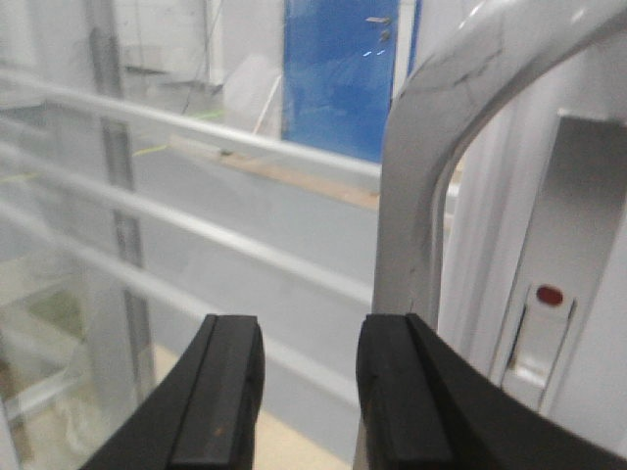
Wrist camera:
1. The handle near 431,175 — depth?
~20.7 cm
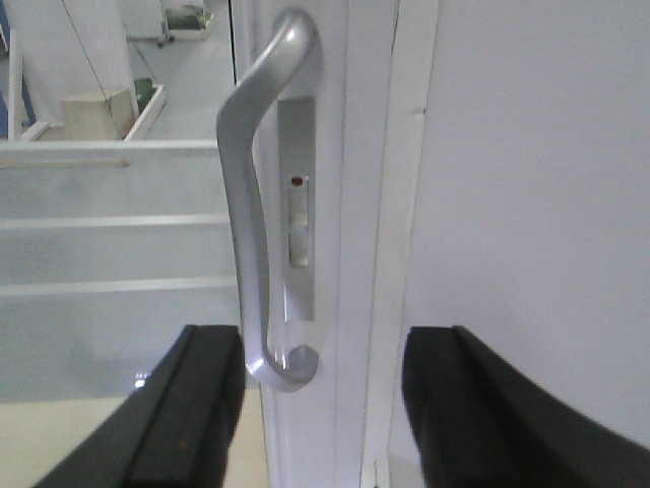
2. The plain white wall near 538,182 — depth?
~41.0 cm
